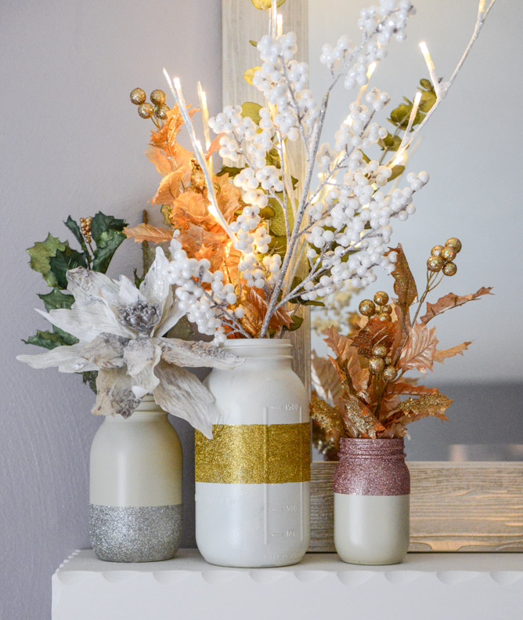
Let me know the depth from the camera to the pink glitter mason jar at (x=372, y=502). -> 107.6 cm.
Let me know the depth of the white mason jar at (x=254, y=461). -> 106.2 cm.
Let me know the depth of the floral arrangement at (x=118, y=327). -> 106.2 cm.
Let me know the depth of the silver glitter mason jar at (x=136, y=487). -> 108.4 cm.
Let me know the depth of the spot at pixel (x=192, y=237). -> 107.2 cm.
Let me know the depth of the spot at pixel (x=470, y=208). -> 123.3 cm.
